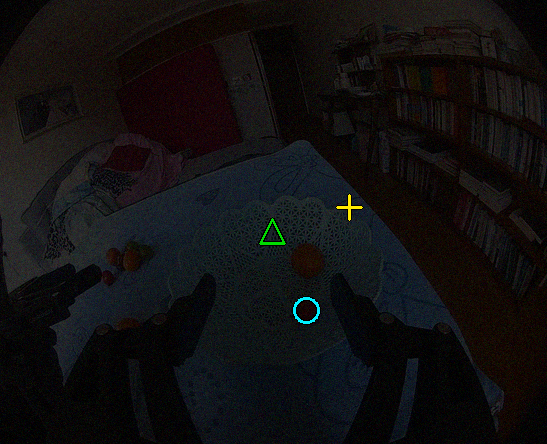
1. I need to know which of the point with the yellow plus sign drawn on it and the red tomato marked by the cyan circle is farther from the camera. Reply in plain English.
The point with the yellow plus sign drawn on it lies farther out.
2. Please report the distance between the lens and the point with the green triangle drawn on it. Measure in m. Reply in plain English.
Its depth is about 0.291 m.
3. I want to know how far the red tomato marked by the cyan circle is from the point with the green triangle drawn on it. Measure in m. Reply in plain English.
Best guess: 0.132 m.
